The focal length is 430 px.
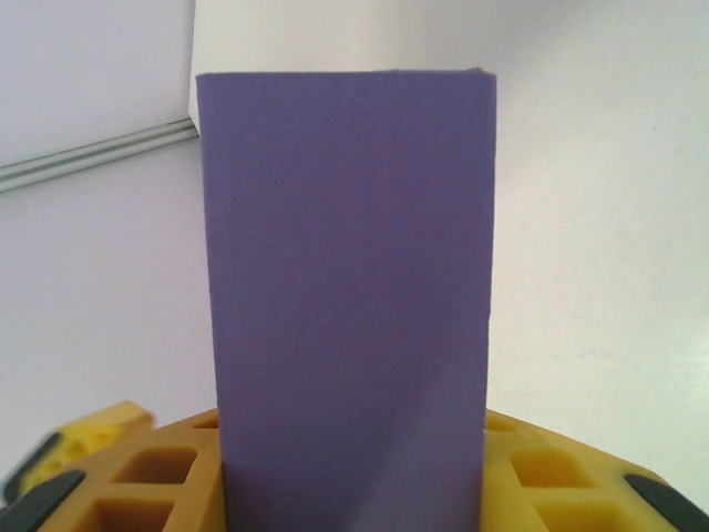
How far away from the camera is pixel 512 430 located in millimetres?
77

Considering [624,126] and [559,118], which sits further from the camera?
[559,118]

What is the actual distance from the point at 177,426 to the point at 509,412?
13.24 inches

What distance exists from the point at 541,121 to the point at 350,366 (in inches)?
8.43

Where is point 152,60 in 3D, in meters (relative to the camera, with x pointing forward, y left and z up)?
(0.603, 0.288, 0.288)

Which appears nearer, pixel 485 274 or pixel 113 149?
pixel 485 274

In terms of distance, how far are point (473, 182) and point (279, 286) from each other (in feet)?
0.10

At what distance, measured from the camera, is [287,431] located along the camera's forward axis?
0.210 ft

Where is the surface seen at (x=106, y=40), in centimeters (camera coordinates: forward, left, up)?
(53.7, 31.4, 28.2)

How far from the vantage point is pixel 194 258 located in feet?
2.37

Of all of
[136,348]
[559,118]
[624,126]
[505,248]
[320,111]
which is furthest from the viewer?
[136,348]

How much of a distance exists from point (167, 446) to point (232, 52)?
54.0 centimetres

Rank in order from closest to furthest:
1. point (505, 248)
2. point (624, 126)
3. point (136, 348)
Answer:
point (624, 126), point (505, 248), point (136, 348)

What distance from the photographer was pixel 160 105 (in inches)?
27.63

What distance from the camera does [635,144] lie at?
19.6cm

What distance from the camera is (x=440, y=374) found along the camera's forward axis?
6.3 centimetres

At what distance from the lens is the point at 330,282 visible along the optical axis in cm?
6.1

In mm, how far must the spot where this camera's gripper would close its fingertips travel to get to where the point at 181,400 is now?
650

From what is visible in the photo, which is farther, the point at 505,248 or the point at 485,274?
the point at 505,248

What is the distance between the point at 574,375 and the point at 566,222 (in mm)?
108

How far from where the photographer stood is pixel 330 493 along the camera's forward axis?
6.5cm

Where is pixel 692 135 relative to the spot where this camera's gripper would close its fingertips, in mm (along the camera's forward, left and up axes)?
(83, -138, 89)

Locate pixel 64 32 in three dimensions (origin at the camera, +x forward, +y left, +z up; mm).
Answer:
(501, 342, 272)

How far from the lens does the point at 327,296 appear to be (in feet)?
0.20

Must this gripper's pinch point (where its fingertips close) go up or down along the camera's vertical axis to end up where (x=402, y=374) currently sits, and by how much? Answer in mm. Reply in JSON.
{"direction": "up", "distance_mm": 20}

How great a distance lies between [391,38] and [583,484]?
0.30 meters

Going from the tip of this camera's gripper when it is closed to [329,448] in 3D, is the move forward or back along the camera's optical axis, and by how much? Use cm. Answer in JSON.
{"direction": "back", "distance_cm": 2.9}
